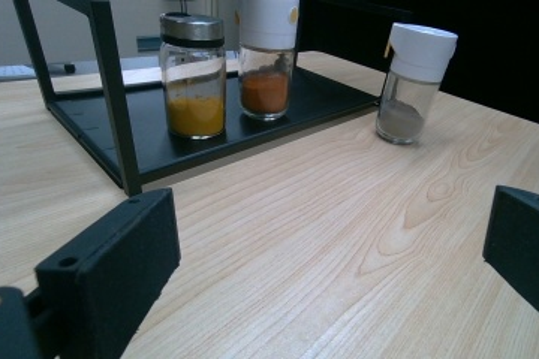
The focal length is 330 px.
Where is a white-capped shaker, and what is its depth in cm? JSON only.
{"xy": [415, 83], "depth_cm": 41.8}
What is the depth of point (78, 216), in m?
0.267
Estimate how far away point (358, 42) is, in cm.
110.3
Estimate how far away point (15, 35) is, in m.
1.177
